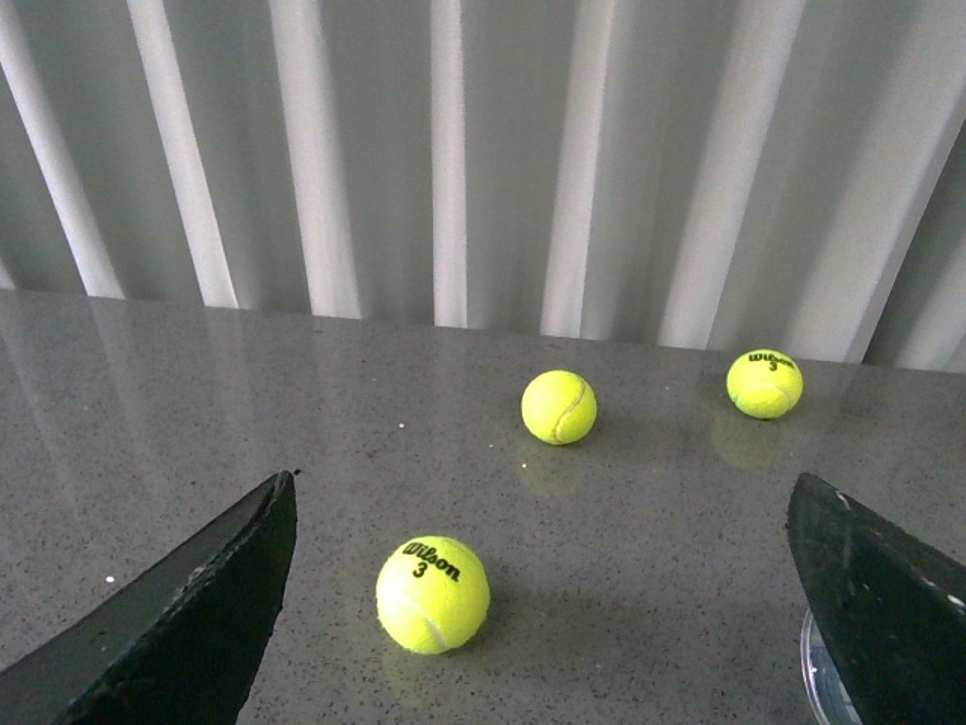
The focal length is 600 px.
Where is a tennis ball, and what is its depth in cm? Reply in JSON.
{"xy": [430, 588], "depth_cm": 34.1}
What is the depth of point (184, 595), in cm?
7.0
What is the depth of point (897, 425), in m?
0.604
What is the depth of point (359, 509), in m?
0.469
